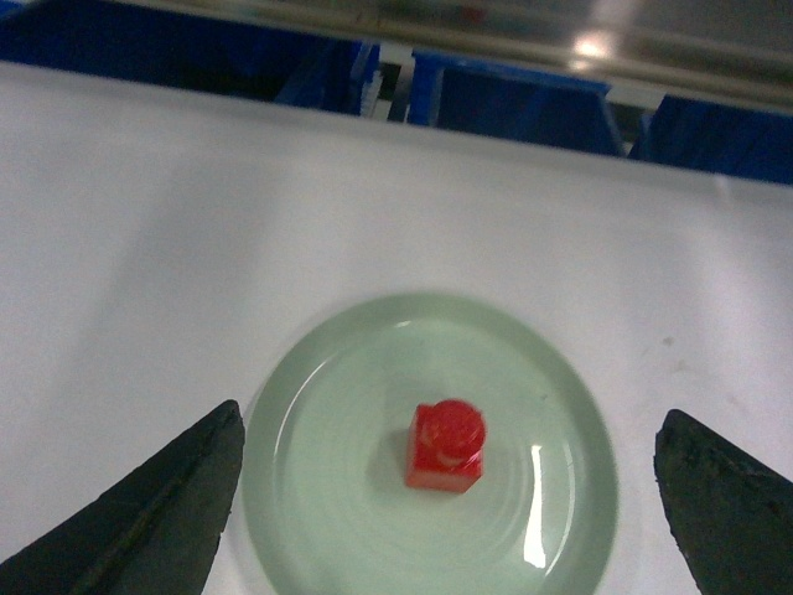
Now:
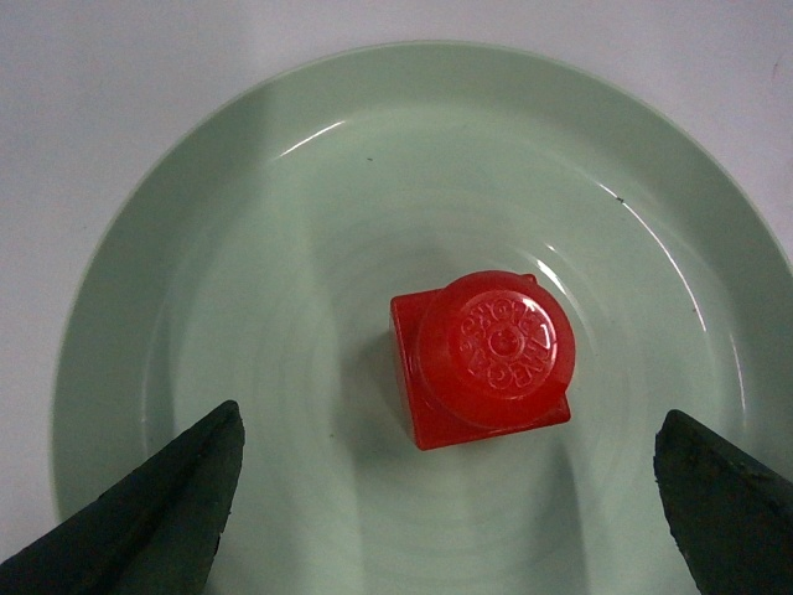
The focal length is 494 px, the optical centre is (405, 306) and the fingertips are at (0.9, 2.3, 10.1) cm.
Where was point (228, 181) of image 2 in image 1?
[350, 334]
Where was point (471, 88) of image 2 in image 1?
[480, 321]
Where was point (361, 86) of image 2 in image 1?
[426, 307]
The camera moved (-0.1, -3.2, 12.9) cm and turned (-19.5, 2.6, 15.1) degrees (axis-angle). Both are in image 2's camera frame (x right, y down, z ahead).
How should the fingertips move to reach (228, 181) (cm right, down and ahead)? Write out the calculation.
In image 1: (350, 334)
Lens distortion: small
Without the rotation = (350, 334) rotated by (19.5, -2.6, -15.1) degrees = (312, 181)
Shift in x = 312 - 228 = 84 px
Pixels from centre = 312 - 405 = -93 px
Depth = (focal length * move right - pixels from centre * move ahead) / shift = (494 * (-0.1) - (-93) * 12.9) / 84 = (-49.4 - (-1199.7)) / 84 = 1150.3 / 84 = 13.7 cm
Right of the camera = (x - centre x) * depth / focal length = (228 - 405) * 13.7 / 494 = -4.9 cm
Down from the camera = (y - centre y) * depth / focal length = (181 - 306) * 13.7 / 494 = -3.5 cm
From the fingertips = (right, down, depth) - fingertips = (-4.9, -3.5, 13.7) - (0.9, 2.3, 10.1) = (-5.8, -5.8, 3.6) cm
Is that point where the fingertips would close? no
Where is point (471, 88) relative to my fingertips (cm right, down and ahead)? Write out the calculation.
In image 1: (480, 321)
Lens distortion: small
Without the rotation = (480, 321) rotated by (19.5, -2.6, -15.1) degrees = (439, 132)
Shift in y = 132 - 88 = 44 px
Pixels from centre = 132 - 306 = -174 px
Depth = (focal length * move down - pixels from centre * move ahead) / shift = (494 * (-3.2) - (-174) * 12.9) / 44 = (-1580.8 - (-2244.6)) / 44 = 663.8 / 44 = 15.1 cm
Right of the camera = (x - centre x) * depth / focal length = (471 - 405) * 15.1 / 494 = 2.0 cm
Down from the camera = (y - centre y) * depth / focal length = (88 - 306) * 15.1 / 494 = -6.7 cm
From the fingertips = (right, down, depth) - fingertips = (2.0, -6.7, 15.1) - (0.9, 2.3, 10.1) = (1.1, -9.0, 5.0) cm
Is that point where the fingertips would close? no
